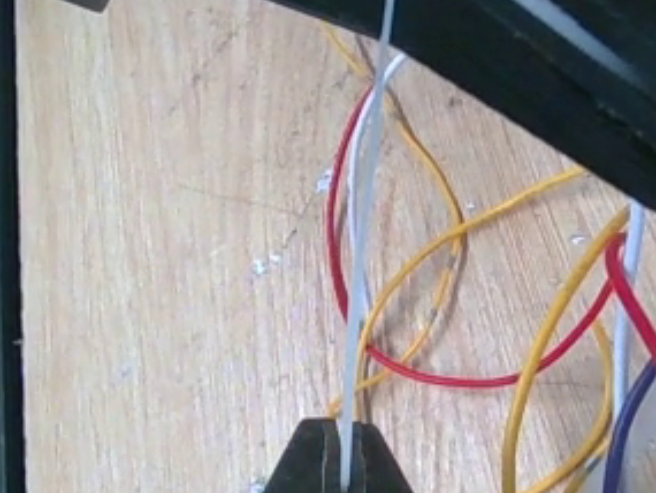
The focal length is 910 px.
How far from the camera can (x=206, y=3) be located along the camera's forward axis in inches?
11.79

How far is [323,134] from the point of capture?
9.95 inches

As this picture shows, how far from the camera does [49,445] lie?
265 millimetres

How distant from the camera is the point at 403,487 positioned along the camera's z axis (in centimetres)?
10.9

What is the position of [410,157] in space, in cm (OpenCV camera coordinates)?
(2.1, -2.2, 23.4)

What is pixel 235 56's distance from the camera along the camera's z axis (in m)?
0.28

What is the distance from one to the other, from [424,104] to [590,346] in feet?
0.27

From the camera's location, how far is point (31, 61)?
0.34m

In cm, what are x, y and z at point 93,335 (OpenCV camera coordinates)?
(-7.0, 2.7, 27.2)

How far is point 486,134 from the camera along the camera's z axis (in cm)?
22.4

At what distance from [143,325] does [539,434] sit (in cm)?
12.3

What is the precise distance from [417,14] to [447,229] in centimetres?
14.9

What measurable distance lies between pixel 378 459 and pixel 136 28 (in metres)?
0.23

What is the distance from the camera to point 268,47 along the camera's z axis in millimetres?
276

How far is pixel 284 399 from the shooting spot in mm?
227

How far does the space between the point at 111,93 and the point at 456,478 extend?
0.595ft

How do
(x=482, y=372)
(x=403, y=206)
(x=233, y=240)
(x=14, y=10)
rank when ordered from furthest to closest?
(x=14, y=10) → (x=233, y=240) → (x=403, y=206) → (x=482, y=372)

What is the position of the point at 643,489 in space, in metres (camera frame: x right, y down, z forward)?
(0.063, 0.048, 0.173)

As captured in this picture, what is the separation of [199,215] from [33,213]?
7.3cm

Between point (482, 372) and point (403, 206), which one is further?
point (403, 206)

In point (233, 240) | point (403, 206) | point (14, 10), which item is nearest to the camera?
point (403, 206)
